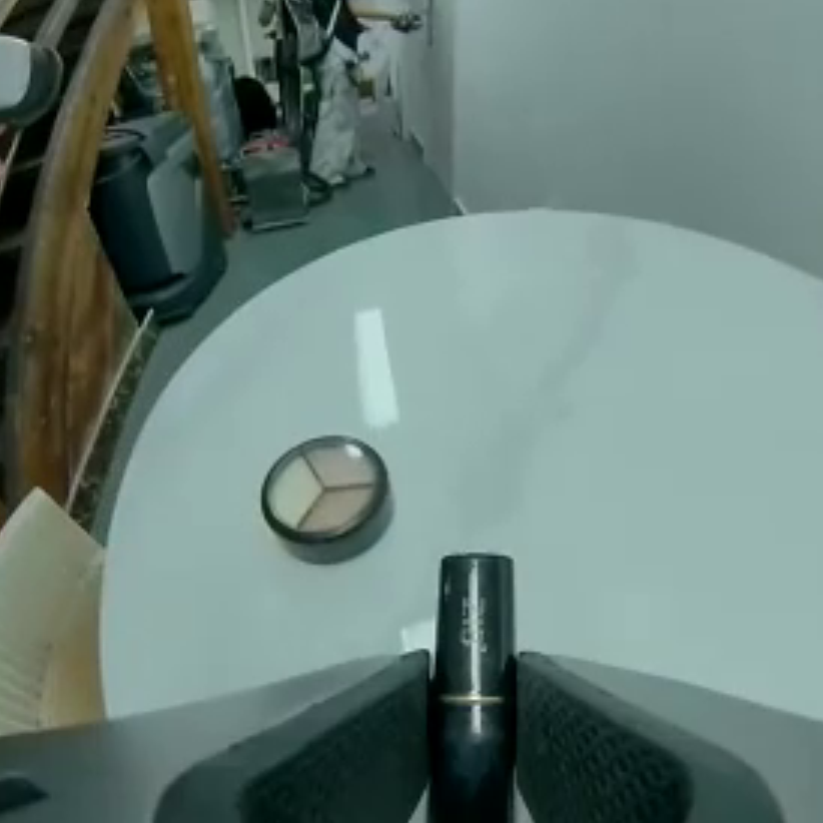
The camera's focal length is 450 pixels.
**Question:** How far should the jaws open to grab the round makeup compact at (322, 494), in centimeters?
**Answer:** 5 cm

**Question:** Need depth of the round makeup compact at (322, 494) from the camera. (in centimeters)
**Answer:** 16 cm

